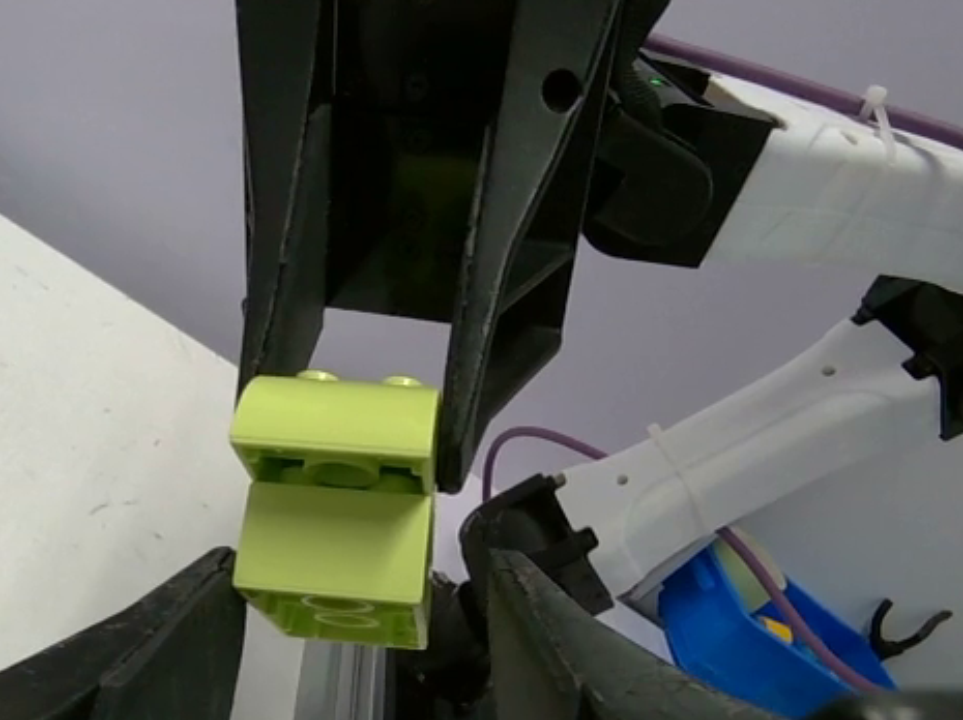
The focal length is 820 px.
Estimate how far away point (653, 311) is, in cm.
69.7
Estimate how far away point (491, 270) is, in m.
0.153
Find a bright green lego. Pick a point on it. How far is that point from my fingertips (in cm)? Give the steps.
Where the fingertips would meet: pixel (363, 566), depth ~ 14.9 cm
Bright green lego: pixel (336, 452), depth ~ 12.7 cm
Forward = object depth - fingertip depth = 12.7 - 14.9 = -2.2 cm
Right of the fingertips ~ -0.3 cm
Down from the fingertips ~ -2.0 cm
Total distance = sqrt(forward**2 + right**2 + down**2) = sqrt((-2.2)**2 + (-0.3)**2 + (-2.0)**2) = 3.0 cm
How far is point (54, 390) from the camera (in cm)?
50.2
